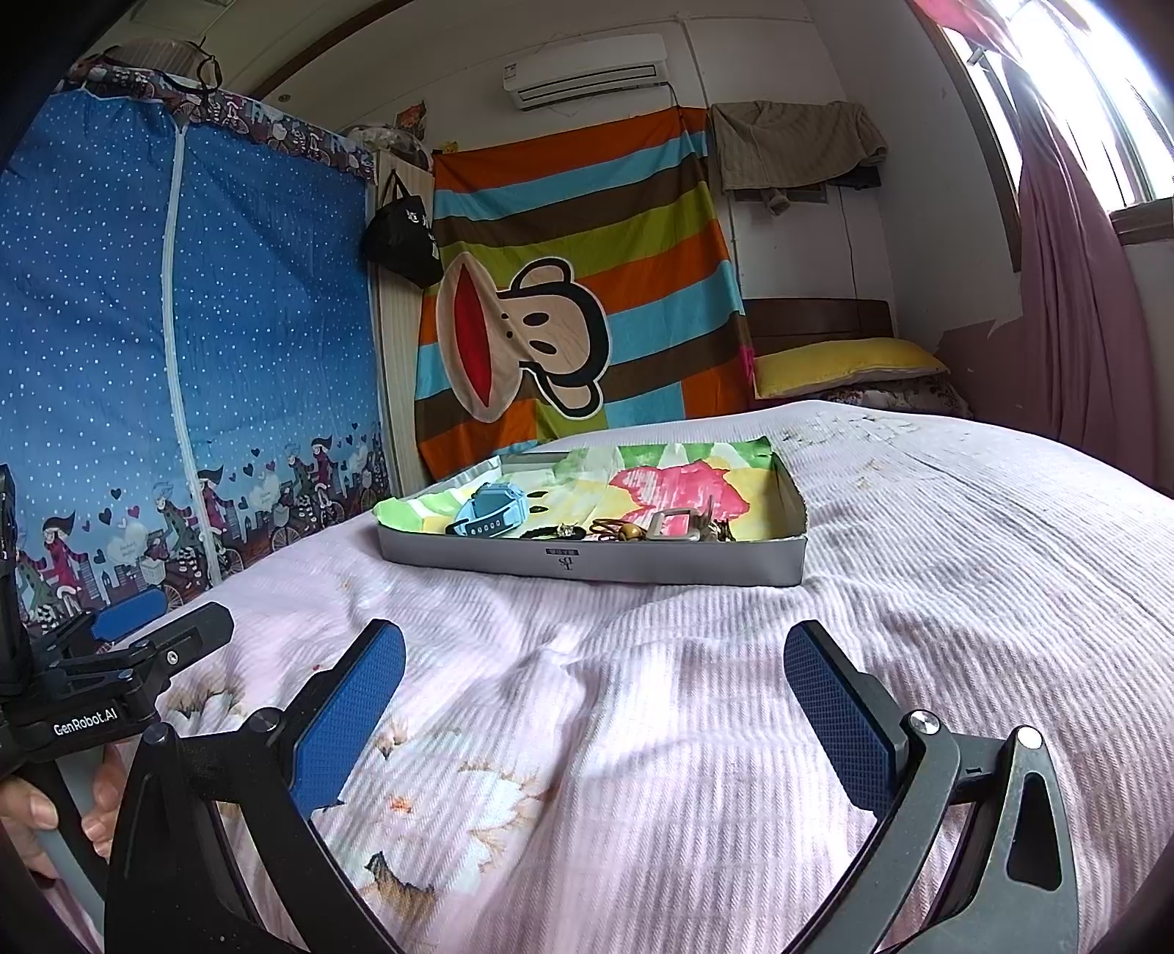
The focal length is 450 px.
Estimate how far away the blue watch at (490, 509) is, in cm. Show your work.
Physical size ≈ 6.3 cm
Edge pixels: (458, 512), (528, 507)
Size in the image = sqrt((528 - 458)^2 + (512 - 507)^2) = 70 px
Distance = focal length * physical size / size in the image = 450 * 6.3 / 70 = 40.5 cm
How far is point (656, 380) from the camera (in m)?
1.607
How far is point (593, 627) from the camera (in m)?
0.276
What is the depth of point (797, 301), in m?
1.578
